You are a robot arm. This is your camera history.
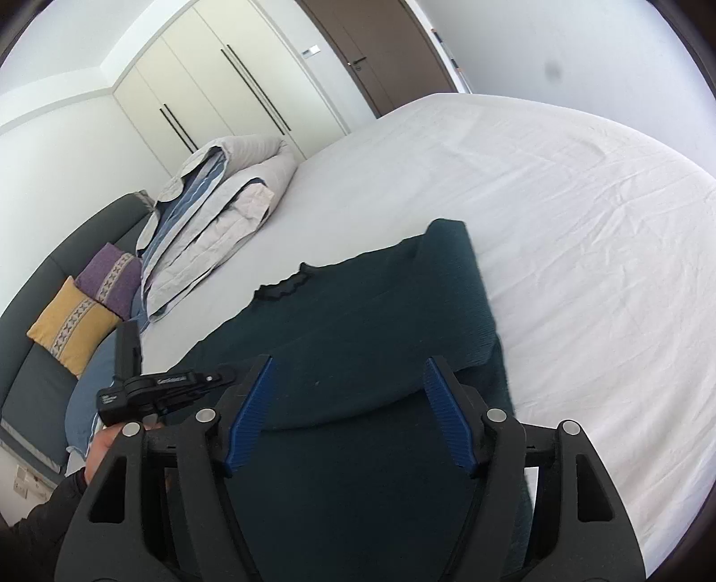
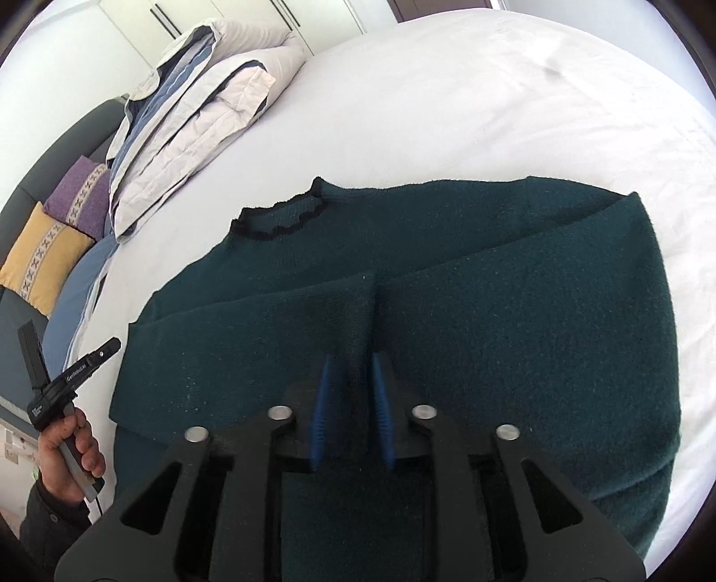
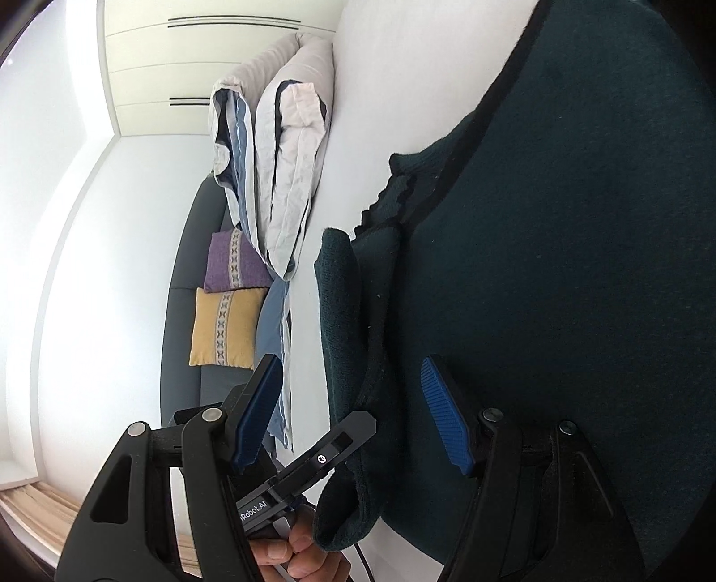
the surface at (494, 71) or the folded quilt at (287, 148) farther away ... The folded quilt at (287, 148).
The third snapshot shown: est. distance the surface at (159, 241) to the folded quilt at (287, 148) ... 159 cm.
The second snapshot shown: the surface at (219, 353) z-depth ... 18 cm.
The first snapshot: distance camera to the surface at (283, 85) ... 169 cm.
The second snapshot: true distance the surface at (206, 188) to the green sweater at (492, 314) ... 48 cm.
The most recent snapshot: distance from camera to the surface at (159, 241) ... 161 cm.
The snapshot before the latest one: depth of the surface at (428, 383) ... 12 cm.
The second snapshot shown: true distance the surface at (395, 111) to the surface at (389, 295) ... 24 cm.
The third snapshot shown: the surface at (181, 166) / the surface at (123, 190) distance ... 55 cm.
